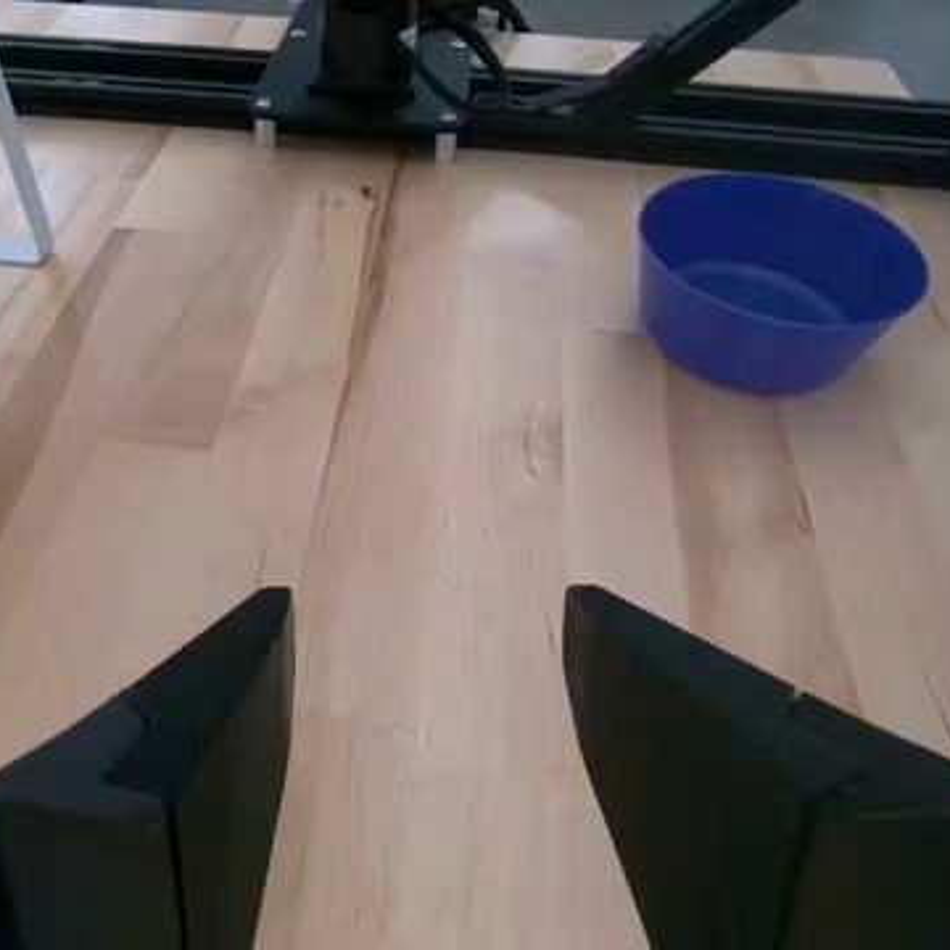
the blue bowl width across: 5 inches
